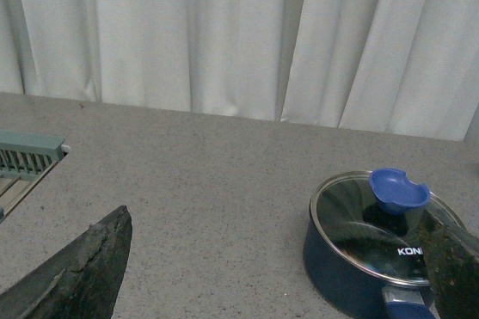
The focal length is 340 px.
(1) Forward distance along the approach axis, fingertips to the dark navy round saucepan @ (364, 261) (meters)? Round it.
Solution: 0.15 m
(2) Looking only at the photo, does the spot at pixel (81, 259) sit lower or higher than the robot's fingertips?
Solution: lower
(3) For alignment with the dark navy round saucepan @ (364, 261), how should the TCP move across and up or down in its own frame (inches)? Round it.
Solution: 4 in right and 7 in down
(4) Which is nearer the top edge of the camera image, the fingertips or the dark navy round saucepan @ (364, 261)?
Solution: the fingertips
